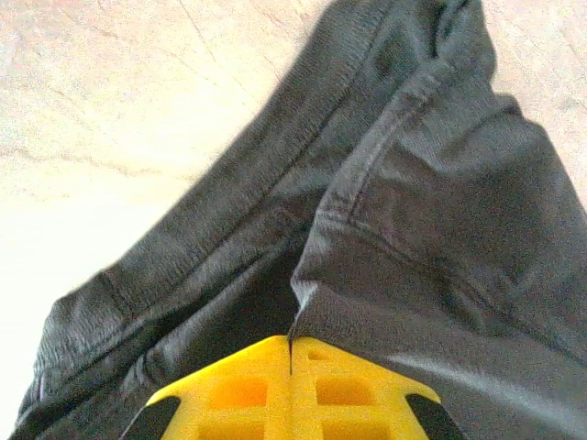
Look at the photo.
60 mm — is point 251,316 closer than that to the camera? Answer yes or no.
No.
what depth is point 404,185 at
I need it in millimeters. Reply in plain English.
Maybe 145 mm.
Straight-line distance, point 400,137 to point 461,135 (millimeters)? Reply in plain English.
Roughly 26 mm in a straight line.
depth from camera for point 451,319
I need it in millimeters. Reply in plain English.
Close to 158 mm.
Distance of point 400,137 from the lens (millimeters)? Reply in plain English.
Roughly 144 mm from the viewpoint.
